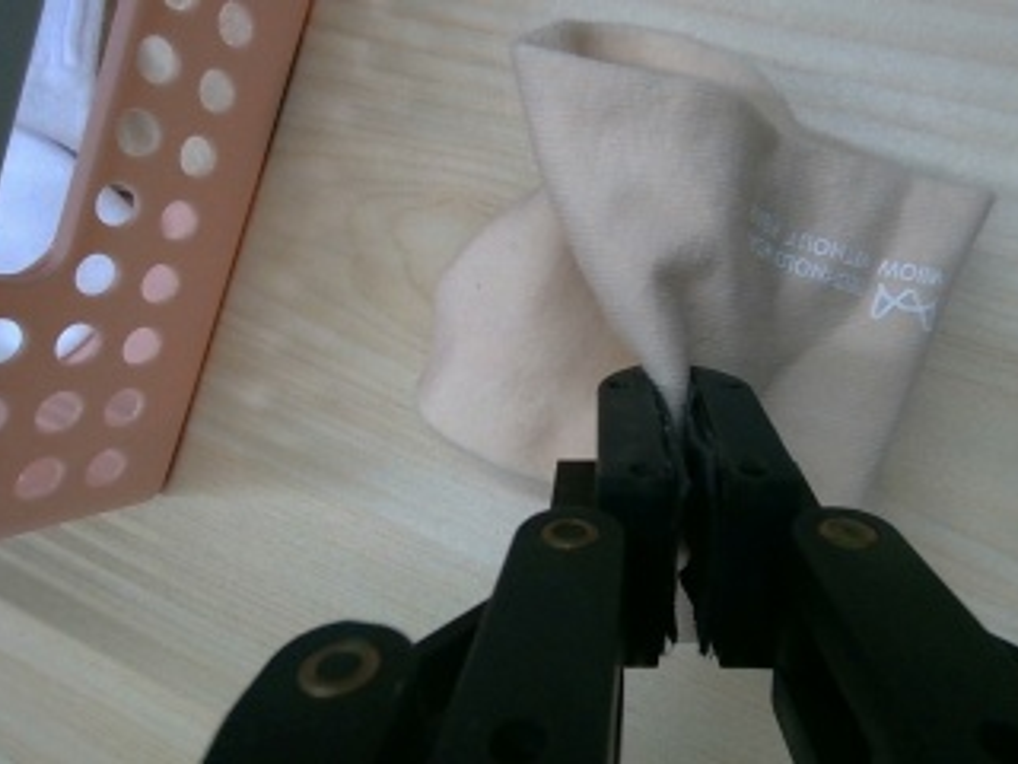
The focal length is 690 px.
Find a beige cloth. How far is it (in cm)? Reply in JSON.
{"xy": [835, 237], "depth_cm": 11.6}
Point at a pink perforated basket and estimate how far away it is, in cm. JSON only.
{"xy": [62, 399], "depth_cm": 14.2}
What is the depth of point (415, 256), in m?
0.167
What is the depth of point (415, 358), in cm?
16.7
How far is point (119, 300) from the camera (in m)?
0.147
